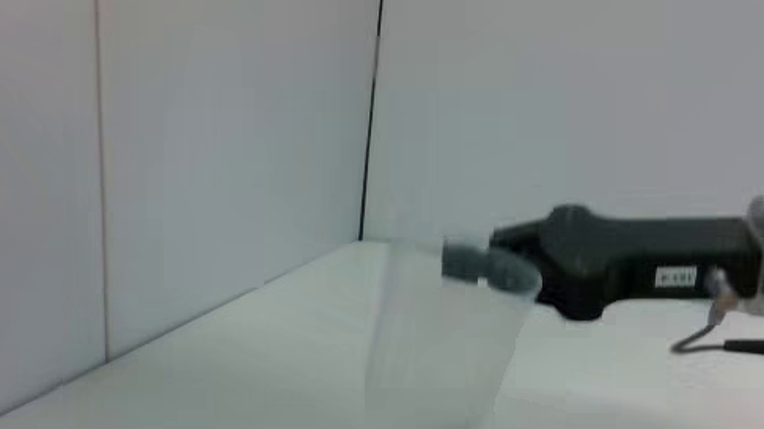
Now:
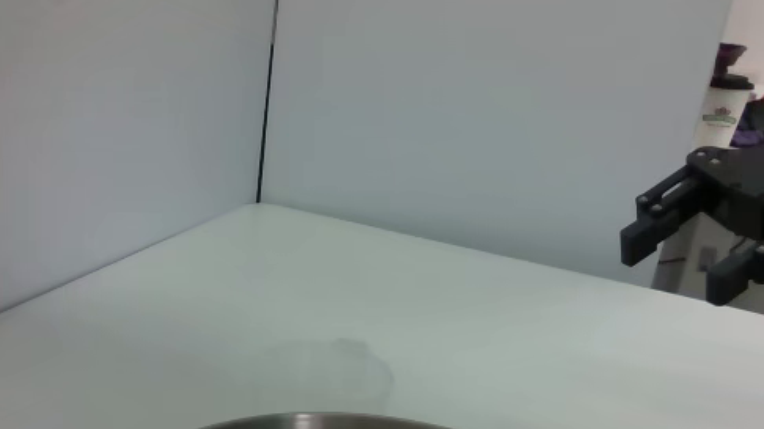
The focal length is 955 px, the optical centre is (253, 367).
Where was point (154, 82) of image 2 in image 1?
[266, 124]
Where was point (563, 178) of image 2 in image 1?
[686, 213]
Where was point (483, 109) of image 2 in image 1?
[600, 144]
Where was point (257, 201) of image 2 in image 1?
[359, 239]
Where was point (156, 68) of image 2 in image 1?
[268, 110]
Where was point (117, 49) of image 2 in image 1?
[232, 93]
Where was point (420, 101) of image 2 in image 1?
[532, 137]
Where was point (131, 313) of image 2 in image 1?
[244, 354]
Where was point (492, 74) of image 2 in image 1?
[610, 109]
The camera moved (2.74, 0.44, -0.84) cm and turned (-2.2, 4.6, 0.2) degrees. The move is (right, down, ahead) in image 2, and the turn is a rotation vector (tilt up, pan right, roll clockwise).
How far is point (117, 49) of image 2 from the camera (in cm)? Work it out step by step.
Same point in image 1: (232, 93)
Lens distortion: small
With the camera's turn undone = (232, 93) rotated by (2.2, -4.6, -0.2) degrees = (153, 52)
Parallax in x = 153 − 117 = 36 px
Pixels from centre = 153 − 253 = -100 px
Depth = (focal length × move right − pixels from centre × move ahead) / parallax = (955 × 2.74 − (-100) × (-0.84)) / 36 = (2616.7 − 84) / 36 = 2532.7 / 36 = 70.4 cm
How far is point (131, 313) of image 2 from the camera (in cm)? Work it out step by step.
Same point in image 1: (244, 354)
Lens distortion: small
With the camera's turn undone = (244, 354) rotated by (2.2, -4.6, -0.2) degrees = (167, 317)
Parallax in x = 167 − 131 = 36 px
Pixels from centre = 167 − 253 = -86 px
Depth = (focal length × move right − pixels from centre × move ahead) / parallax = (955 × 2.74 − (-86) × (-0.84)) / 36 = (2616.7 − 72.24) / 36 = 2544.46 / 36 = 70.7 cm
